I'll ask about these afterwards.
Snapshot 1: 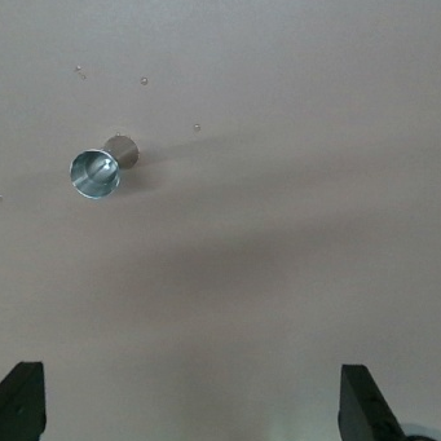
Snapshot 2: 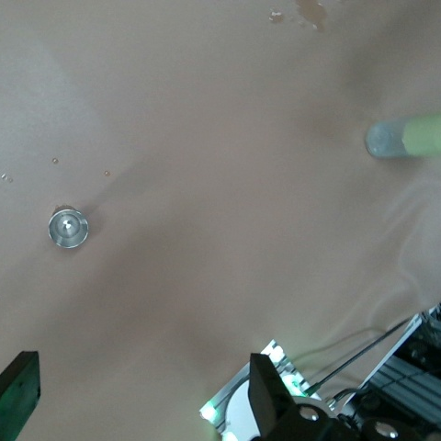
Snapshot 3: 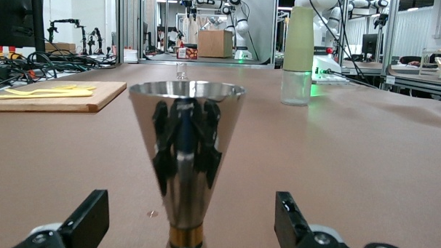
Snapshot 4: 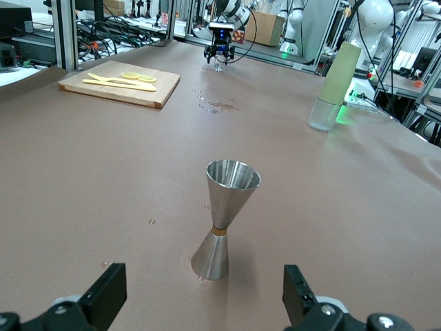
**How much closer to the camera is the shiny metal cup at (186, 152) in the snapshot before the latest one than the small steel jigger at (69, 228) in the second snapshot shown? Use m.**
0.311

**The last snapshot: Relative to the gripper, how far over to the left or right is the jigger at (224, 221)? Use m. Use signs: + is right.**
0.011

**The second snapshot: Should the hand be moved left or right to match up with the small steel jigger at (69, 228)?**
left

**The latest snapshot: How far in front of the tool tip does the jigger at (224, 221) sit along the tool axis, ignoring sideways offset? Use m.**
0.081

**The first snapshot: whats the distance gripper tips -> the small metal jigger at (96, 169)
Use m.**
0.351

